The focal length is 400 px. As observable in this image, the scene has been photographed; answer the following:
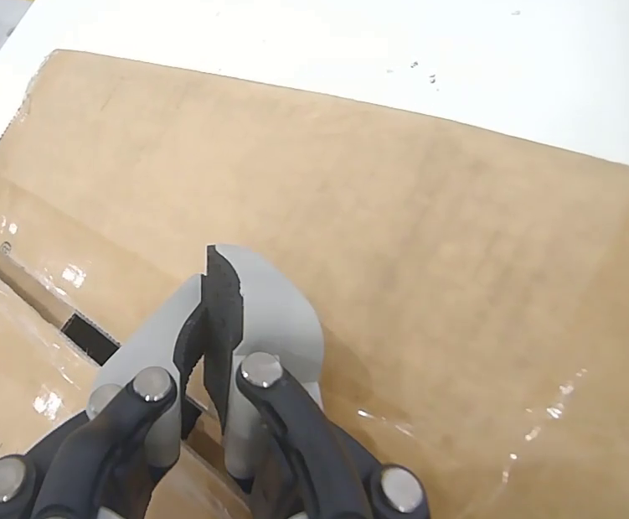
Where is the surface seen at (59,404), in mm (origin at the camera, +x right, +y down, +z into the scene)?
(-91, 52, 125)

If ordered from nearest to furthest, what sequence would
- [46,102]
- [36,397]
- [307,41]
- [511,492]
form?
[511,492] → [36,397] → [46,102] → [307,41]

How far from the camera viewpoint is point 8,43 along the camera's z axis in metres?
0.540

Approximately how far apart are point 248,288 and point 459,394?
61mm

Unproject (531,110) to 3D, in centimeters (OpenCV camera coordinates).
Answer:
(14.1, -9.8, 30.2)

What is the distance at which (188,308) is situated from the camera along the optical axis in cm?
10.4

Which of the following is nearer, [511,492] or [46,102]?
[511,492]

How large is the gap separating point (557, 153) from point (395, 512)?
0.348 feet

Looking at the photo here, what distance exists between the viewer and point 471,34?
331 millimetres

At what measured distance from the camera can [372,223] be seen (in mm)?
129

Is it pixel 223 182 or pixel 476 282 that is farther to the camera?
pixel 223 182

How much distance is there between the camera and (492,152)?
0.128 m

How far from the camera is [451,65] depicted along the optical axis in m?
0.327

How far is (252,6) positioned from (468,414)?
1.418 feet

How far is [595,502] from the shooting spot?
9.7 centimetres

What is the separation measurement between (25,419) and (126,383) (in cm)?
9.2

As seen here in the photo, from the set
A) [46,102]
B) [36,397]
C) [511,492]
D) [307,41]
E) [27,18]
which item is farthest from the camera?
[27,18]

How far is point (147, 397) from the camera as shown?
73mm

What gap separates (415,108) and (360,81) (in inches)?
2.05

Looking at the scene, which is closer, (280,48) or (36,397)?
(36,397)

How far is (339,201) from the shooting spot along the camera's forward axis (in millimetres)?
134

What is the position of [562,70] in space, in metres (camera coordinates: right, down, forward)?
(0.163, -0.126, 0.305)

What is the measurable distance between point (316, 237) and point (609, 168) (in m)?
0.082
